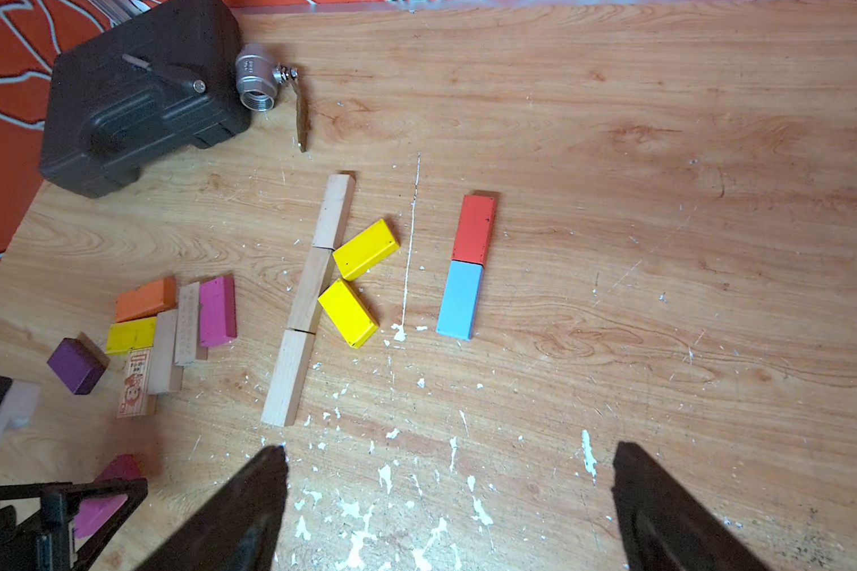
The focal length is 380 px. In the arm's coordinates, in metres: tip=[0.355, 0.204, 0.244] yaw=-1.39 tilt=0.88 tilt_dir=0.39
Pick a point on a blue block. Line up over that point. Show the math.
Blue block: at (460, 300)
Spot straight below the gripper: (521, 432)
Gap right in the image ≈ -0.045 m
Gap up in the image ≈ 0.098 m
Image right, in the arm's axes = (cos(yaw), sin(yaw)) = (cos(-1.39), sin(-1.39)) = (0.180, -0.984)
Image up, in the arm's axes = (-sin(yaw), cos(yaw)) = (0.984, 0.180)
Move = gap right × image right + gap up × image up = -0.045 × (0.180, -0.984) + 0.098 × (0.984, 0.180) = (0.088, 0.062) m
Goal = tip + move = (0.355, 0.204) + (0.088, 0.062) = (0.443, 0.266) m
Length of the move = √(0.088² + 0.062²) = 0.108 m
Lined up before the move (within 0.02 m)? 0.108 ≥ 0.02, so no
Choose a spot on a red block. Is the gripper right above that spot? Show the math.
Red block: at (474, 227)
Spot straight below the gripper: (521, 432)
Gap right in the image ≈ -0.031 m
Gap up in the image ≈ 0.160 m
Image right, in the arm's axes = (cos(yaw), sin(yaw)) = (cos(-1.39), sin(-1.39)) = (0.180, -0.984)
Image up, in the arm's axes = (-sin(yaw), cos(yaw)) = (0.984, 0.180)
Move = gap right × image right + gap up × image up = -0.031 × (0.180, -0.984) + 0.160 × (0.984, 0.180) = (0.152, 0.059) m
Goal = tip + move = (0.355, 0.204) + (0.152, 0.059) = (0.507, 0.263) m
Length of the move = √(0.152² + 0.059²) = 0.163 m
Lined up (within 0.02 m)? 0.163 ≥ 0.02, so no
